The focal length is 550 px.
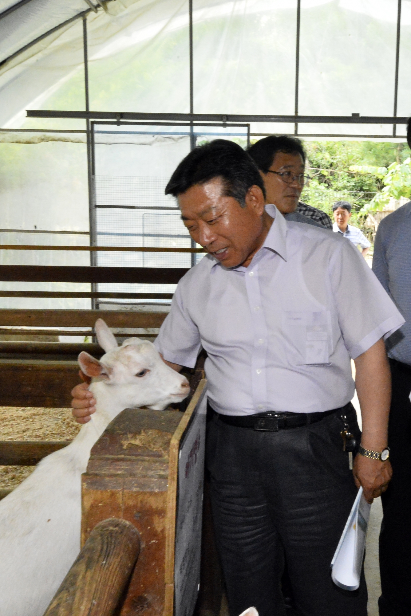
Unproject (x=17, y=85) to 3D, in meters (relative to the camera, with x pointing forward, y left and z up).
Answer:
(7.39, 2.50, 2.96)

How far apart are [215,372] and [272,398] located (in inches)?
8.2

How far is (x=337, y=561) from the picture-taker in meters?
0.93

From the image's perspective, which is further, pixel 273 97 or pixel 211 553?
pixel 273 97

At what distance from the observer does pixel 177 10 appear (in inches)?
297

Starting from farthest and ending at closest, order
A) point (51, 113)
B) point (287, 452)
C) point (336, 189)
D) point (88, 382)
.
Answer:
point (336, 189), point (51, 113), point (88, 382), point (287, 452)

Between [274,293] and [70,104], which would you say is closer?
[274,293]

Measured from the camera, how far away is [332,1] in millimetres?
7410

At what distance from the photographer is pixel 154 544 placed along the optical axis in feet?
2.42

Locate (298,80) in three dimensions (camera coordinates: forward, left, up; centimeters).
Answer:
(735, -123, 303)

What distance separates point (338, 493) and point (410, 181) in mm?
11634

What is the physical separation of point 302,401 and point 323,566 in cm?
47

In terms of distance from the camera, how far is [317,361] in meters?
1.51

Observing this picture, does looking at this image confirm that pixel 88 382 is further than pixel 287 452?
Yes

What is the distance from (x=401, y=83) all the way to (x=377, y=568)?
6.51 m

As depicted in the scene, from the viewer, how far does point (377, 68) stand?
736 centimetres

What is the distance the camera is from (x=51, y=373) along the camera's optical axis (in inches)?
84.0

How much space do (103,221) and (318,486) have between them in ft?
21.0

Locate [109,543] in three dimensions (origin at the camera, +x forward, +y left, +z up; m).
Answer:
(0.68, 0.12, -0.29)

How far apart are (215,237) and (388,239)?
81 centimetres

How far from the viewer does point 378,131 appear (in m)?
7.40

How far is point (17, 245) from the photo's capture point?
21.0ft

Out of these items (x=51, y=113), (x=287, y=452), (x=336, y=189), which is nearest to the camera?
(x=287, y=452)
